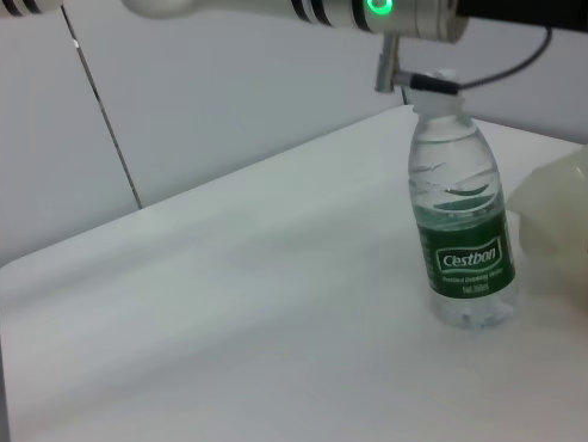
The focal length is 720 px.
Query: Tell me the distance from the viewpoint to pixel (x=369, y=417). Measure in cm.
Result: Roughly 46.4 cm.
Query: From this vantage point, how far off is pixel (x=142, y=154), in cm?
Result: Roughly 92.7 cm.
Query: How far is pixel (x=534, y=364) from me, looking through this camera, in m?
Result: Roughly 0.470 m.
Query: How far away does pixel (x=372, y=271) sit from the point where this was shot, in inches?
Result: Roughly 24.8 in.
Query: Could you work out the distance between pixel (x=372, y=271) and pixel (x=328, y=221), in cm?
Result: Roughly 12.7 cm.
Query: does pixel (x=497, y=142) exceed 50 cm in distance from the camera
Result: Yes.
